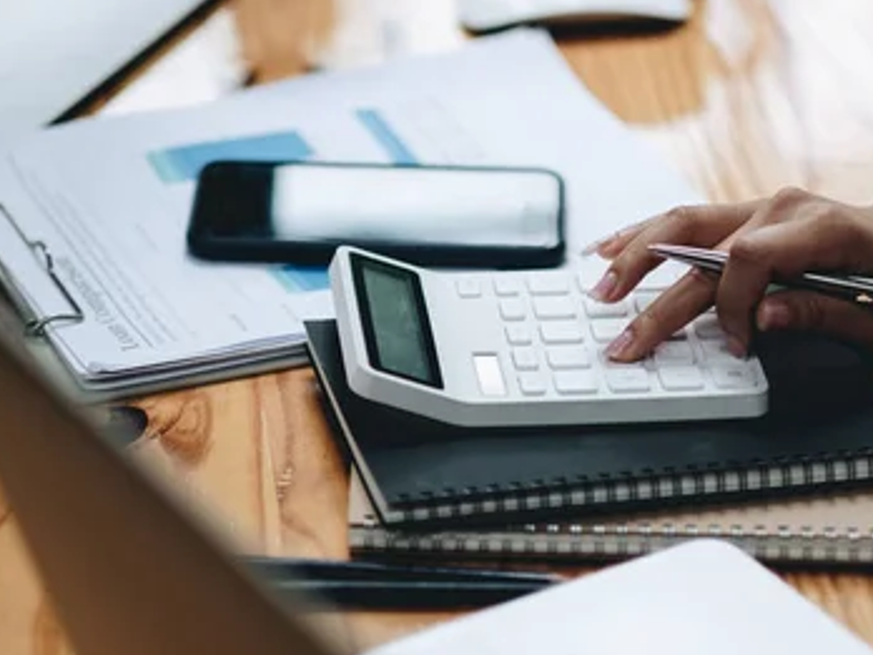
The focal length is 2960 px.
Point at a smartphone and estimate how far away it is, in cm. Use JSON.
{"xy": [375, 212], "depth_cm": 119.5}
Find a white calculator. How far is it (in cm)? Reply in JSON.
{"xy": [525, 352], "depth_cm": 108.0}
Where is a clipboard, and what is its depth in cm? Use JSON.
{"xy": [56, 304], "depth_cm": 114.6}
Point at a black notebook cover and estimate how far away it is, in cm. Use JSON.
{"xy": [628, 460], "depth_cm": 104.3}
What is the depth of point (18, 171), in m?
1.230
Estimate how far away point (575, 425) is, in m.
1.060
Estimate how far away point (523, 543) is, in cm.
103.1
